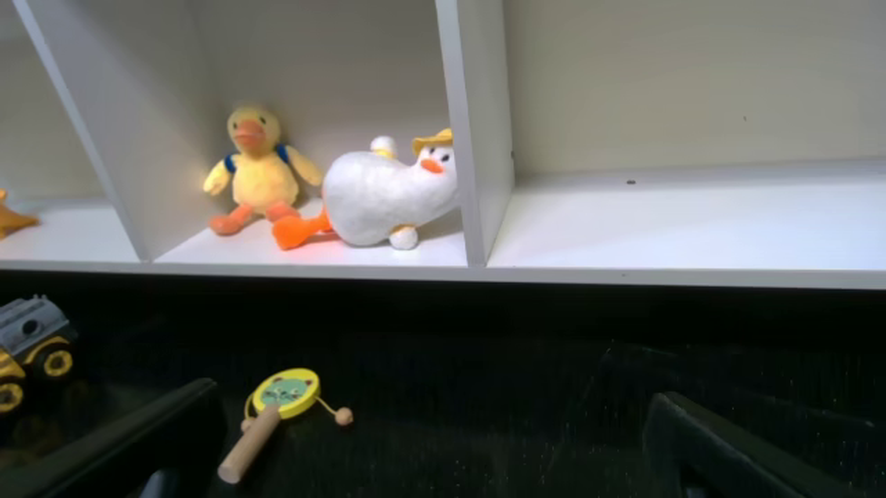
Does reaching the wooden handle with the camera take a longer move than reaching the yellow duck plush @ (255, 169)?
No.
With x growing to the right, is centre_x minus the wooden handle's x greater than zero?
Yes.
